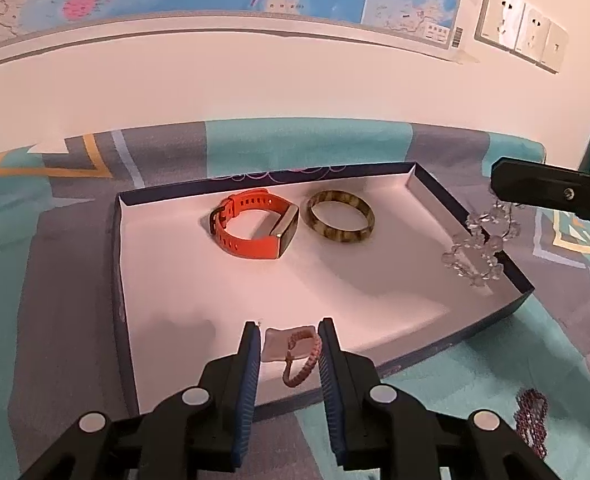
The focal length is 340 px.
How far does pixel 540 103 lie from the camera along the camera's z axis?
47.1 cm

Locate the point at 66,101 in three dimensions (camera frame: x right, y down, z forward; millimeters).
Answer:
(-217, -133, 254)

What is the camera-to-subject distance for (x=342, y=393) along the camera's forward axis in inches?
3.18

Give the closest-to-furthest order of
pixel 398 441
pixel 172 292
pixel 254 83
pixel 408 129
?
pixel 398 441
pixel 172 292
pixel 254 83
pixel 408 129

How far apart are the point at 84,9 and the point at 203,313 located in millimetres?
278

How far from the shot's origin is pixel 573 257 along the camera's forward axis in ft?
1.07

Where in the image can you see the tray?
(128,274)

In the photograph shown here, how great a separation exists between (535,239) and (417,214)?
0.17 metres

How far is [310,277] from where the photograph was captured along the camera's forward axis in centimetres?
24.8

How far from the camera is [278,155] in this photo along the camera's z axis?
1.172 feet

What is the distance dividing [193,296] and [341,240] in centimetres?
12.7

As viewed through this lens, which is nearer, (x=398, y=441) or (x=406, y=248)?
(x=398, y=441)

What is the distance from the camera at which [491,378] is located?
0.20 m

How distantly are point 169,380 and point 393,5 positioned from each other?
40.3 centimetres

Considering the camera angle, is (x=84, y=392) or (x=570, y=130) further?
(x=570, y=130)

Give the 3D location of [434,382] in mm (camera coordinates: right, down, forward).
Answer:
(92, 93, 198)

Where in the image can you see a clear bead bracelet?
(478, 246)

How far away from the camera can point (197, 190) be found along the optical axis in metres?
0.27

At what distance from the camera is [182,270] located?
0.23 meters

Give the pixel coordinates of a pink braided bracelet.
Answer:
[301,361]
